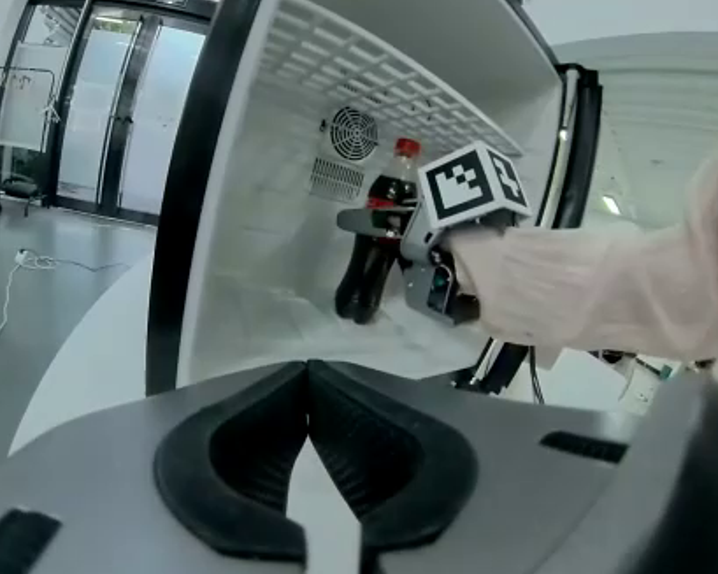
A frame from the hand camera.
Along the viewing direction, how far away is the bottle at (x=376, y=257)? 332 millimeters
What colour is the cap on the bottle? The cap is red.
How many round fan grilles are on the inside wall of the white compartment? There is one round fan grille.
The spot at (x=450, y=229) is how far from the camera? 238 millimeters
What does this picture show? A gripper with a black-and-white marker cube, with a sleeved arm behind it, holds a bottle of dark drink inside a white compartment, while another gripper's jaws are in the foreground.
